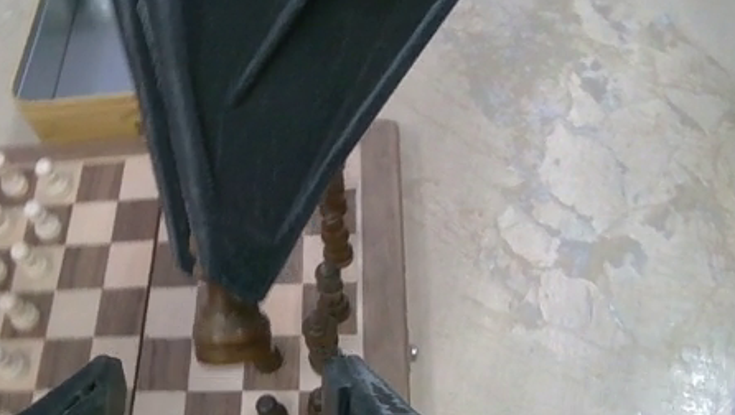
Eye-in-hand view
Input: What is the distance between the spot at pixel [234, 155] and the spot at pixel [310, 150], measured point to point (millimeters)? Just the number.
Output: 14
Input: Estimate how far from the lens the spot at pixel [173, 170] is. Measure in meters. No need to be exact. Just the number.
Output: 0.13
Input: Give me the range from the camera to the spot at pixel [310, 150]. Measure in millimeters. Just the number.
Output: 129
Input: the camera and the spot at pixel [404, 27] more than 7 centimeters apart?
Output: yes
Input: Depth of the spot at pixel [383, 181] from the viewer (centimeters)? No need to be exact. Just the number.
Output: 42
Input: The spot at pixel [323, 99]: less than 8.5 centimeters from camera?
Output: no
